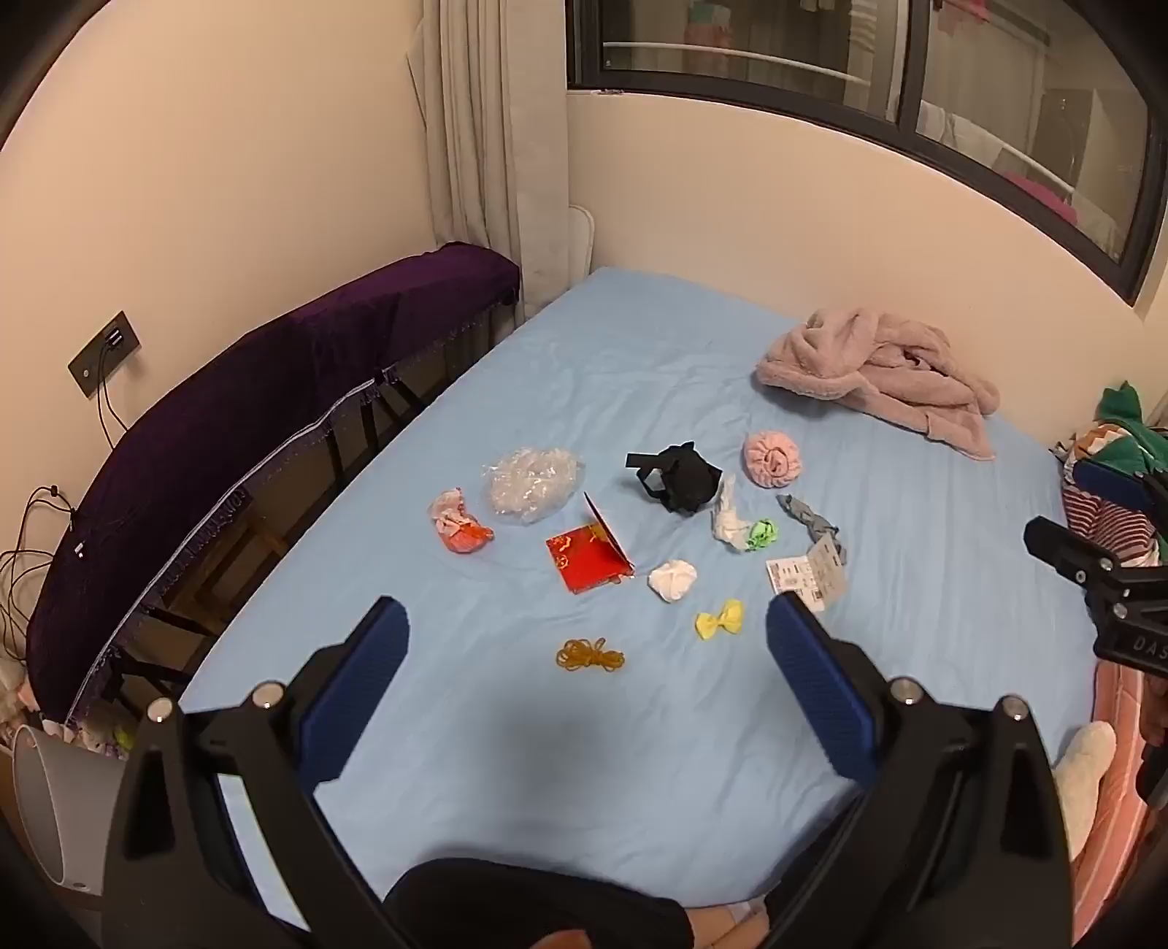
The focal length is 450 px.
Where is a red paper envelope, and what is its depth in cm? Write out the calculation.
Location: (590, 558)
Edge pixels: (556, 565), (612, 532)
Size in the image = √((612 − 556)² + (565 − 532)²) = 65 px
Real size ≈ 8.7 cm
Distance = focal length × real size ÷ size in the image = 450 × 8.7 ÷ 65 = 60.2 cm
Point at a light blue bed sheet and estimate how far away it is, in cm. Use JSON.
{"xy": [675, 776], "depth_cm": 40.6}
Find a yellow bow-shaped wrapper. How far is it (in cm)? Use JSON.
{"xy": [707, 624], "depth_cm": 51.7}
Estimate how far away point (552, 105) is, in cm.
75.2
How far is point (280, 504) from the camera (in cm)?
102.1
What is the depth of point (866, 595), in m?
0.523
